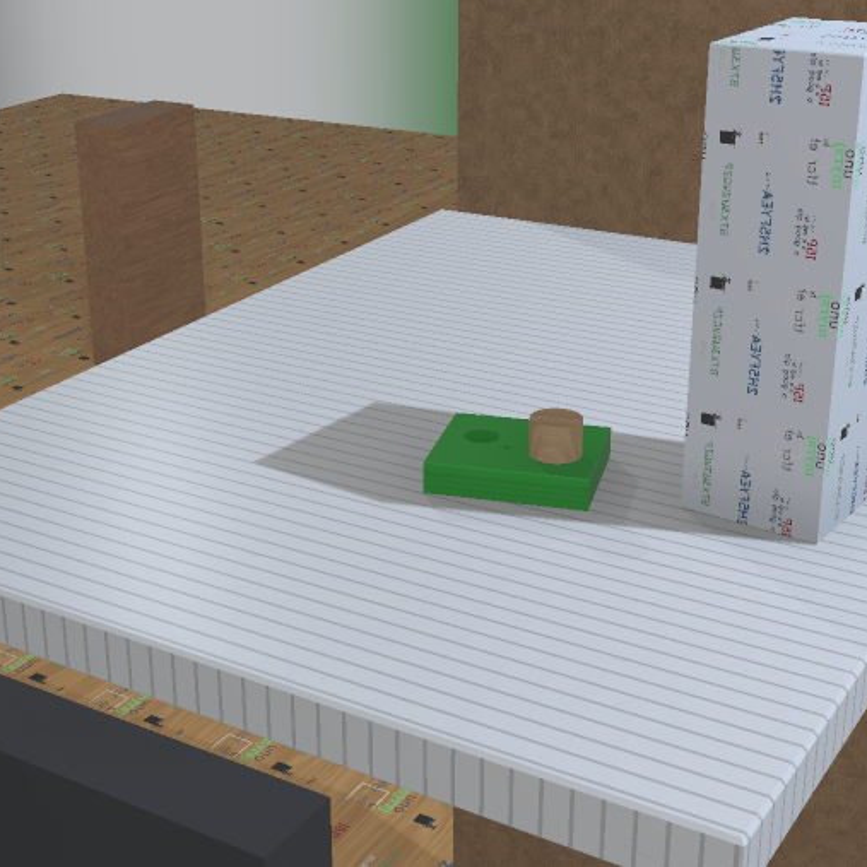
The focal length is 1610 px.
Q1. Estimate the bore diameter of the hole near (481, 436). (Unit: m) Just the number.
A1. 0.019

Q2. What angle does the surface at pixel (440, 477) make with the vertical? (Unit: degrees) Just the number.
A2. 0

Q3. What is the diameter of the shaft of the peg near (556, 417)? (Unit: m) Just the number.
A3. 0.027

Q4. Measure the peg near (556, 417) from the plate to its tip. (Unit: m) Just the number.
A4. 0.020

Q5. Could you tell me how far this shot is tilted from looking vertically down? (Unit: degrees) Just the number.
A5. 67

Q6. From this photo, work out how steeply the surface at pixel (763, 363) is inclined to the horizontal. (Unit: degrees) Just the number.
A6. 90

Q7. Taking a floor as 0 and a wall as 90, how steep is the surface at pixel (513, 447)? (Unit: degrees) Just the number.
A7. 1

